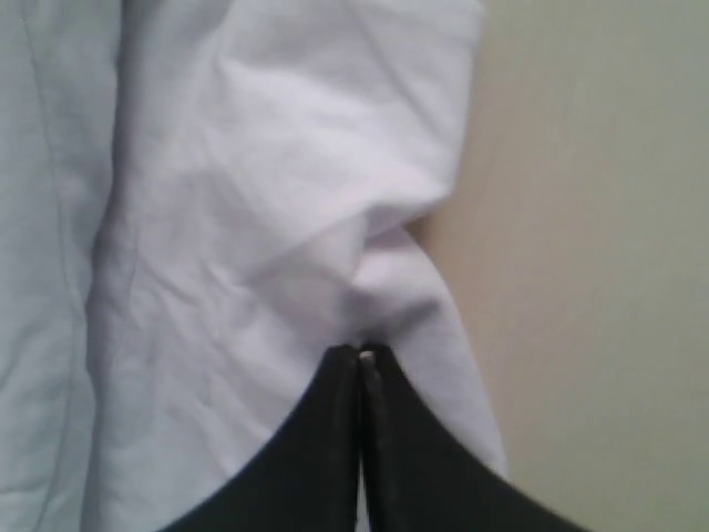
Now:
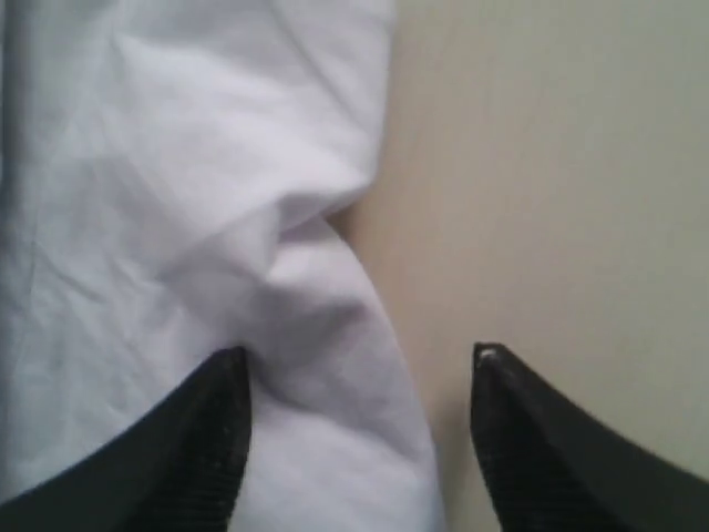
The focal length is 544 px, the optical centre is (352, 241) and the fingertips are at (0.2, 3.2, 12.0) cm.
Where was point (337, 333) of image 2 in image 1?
[411, 334]
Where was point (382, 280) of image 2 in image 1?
[454, 284]
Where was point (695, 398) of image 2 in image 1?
out of view
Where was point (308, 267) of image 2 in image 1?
[389, 271]
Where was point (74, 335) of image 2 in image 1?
[167, 334]
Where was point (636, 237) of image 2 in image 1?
out of view
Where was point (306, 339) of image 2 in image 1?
[382, 340]
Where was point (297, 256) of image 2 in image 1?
[379, 261]
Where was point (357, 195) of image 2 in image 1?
[437, 205]
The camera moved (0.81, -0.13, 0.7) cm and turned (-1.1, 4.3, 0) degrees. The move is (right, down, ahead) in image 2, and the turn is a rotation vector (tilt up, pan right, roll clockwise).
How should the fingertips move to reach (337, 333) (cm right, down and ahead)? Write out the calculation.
Same point in image 1: (411, 334)
Lens distortion: small
Corrected for the turn = (411, 334) rotated by (1.1, -4.3, 0) degrees = (370, 323)
Disparity in x = 370 - 337 = 33 px
Pixels from centre = 370 - 352 = 18 px
Depth = (focal length × move right - pixels from centre × move ahead) / disparity = (544 × 0.81 - 18 × 0.7) / 33 = (440.64 - 12.6) / 33 = 428.04 / 33 = 13.0 cm
Right of the camera = (x - centre x) × depth / focal length = (337 - 352) × 13.0 / 544 = -0.4 cm
Down from the camera = (y - centre y) × depth / focal length = (333 - 241) × 13.0 / 544 = 2.2 cm
Offset = (right, down, depth) - fingertips = (-0.4, 2.2, 13.0) - (0.2, 3.2, 12.0) = (-0.6, -1.0, 1.0) cm
Is that point where the fingertips would close? maybe
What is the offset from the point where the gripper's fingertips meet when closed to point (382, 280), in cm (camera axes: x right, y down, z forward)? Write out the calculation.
Same point in image 1: (454, 284)
Lens distortion: small
Corrected for the turn = (454, 284) rotated by (1.1, -4.3, 0) degrees = (412, 273)
Disparity in x = 412 - 382 = 30 px
Pixels from centre = 412 - 352 = 60 px
Depth = (focal length × move right - pixels from centre × move ahead) / disparity = (544 × 0.81 - 60 × 0.7) / 30 = (440.64 - 42) / 30 = 398.64 / 30 = 13.3 cm
Right of the camera = (x - centre x) × depth / focal length = (382 - 352) × 13.3 / 544 = 0.7 cm
Down from the camera = (y - centre y) × depth / focal length = (280 - 241) × 13.3 / 544 = 1.0 cm
Offset = (right, down, depth) - fingertips = (0.7, 1.0, 13.3) - (0.2, 3.2, 12.0) = (0.5, -2.2, 1.3) cm
Is that point where the fingertips would close? no
